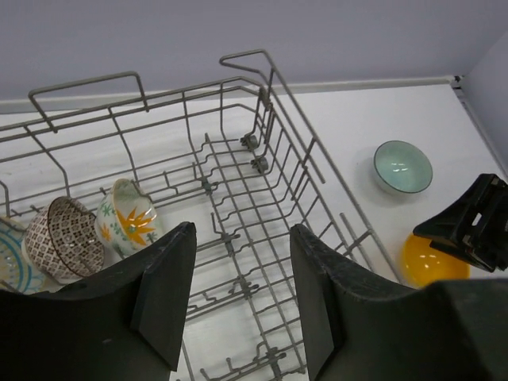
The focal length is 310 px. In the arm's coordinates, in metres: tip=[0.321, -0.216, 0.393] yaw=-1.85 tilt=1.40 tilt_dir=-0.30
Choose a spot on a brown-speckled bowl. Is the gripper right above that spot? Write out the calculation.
Brown-speckled bowl: at (65, 238)
Spot straight below the gripper: (220, 322)
Gap right in the image ≈ -0.233 m
Gap up in the image ≈ 0.106 m
Image right, in the arm's axes = (cos(yaw), sin(yaw)) = (cos(-1.85), sin(-1.85)) = (-0.276, -0.961)
Image up, in the arm's axes = (-sin(yaw), cos(yaw)) = (0.961, -0.276)
Move = gap right × image right + gap up × image up = -0.233 × (-0.276, -0.961) + 0.106 × (0.961, -0.276) = (0.166, 0.195) m
Target = tip + move = (0.321, -0.216) + (0.166, 0.195) = (0.487, -0.021) m
Distance to move = √(0.166² + 0.195²) = 0.256 m
Lined up (within 0.02 m)? 0.256 ≥ 0.02, so no
